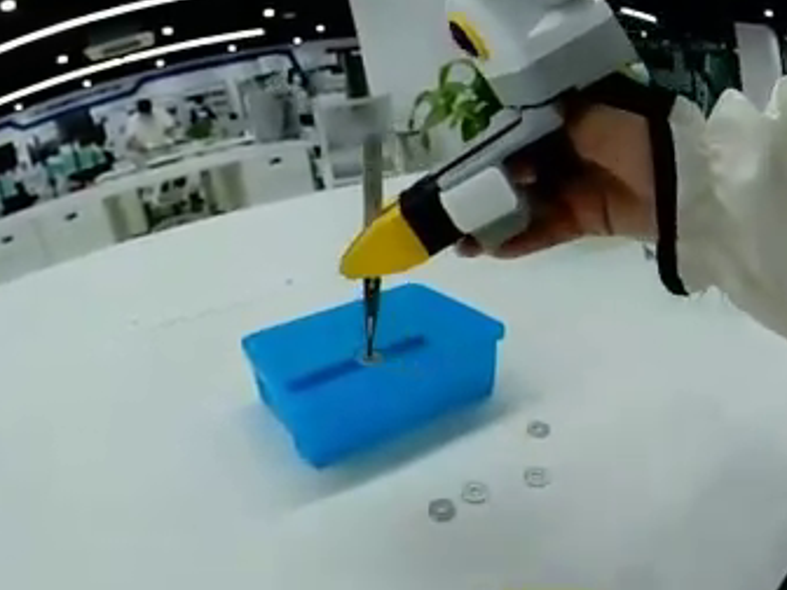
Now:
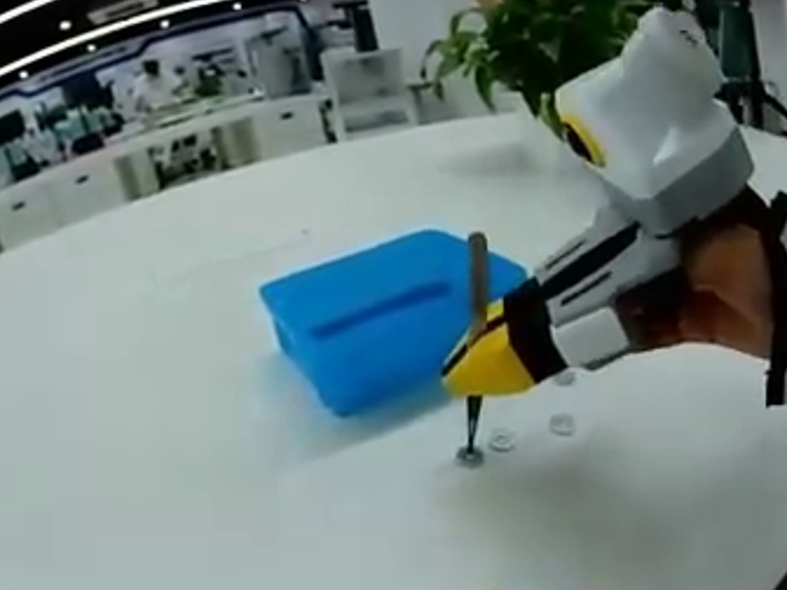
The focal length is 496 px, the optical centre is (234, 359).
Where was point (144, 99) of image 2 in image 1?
[136, 138]
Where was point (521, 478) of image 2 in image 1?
[494, 527]
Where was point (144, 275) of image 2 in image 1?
[129, 318]
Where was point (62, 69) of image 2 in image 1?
[56, 103]
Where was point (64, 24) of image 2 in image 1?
[61, 58]
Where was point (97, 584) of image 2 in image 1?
out of view
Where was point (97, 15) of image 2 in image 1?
[94, 51]
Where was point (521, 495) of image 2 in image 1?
[492, 544]
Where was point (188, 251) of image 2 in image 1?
[174, 297]
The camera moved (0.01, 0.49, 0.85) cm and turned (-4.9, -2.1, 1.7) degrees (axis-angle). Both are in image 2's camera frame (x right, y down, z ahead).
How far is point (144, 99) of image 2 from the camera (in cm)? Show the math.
Same point in image 1: (136, 138)
Lens distortion: too large to triangulate
Depth by eye ≈ 473.1 cm
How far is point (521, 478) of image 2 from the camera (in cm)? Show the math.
Same point in image 1: (494, 527)
Lens distortion: too large to triangulate
Depth by eye ≈ 22.5 cm
